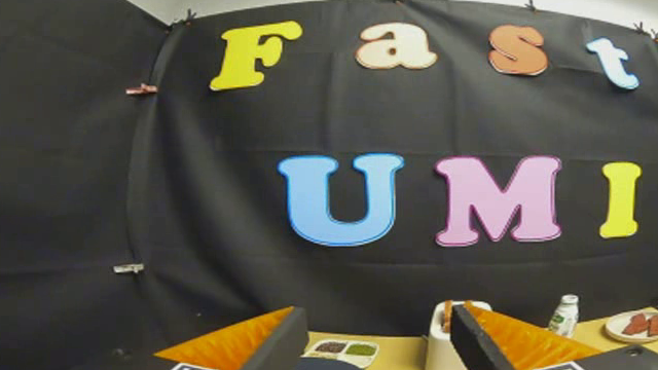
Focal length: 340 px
Prompt: Pixel 189,61 is how far from the camera? Roughly is fine.
Response: around 98 cm

Prompt: Tell me the distance between the camera and pixel 354,15. Roughly is fine.
Response: around 91 cm

Prompt: Is pixel 337,174 more than 160 cm from where the picture was taken?
Response: no

Prompt: camera to pixel 525,284 distance pls
Roughly is fine.
Response: around 72 cm

Prompt: How far does pixel 248,258 sit from pixel 337,174? Roughly is fine.
Response: around 37 cm

Prompt: How far off is pixel 248,258 from whoever took this picture? Roughly is fine.
Response: around 89 cm

Prompt: What distance separates pixel 204,296 from the camera? Roughly is fine.
Response: around 92 cm

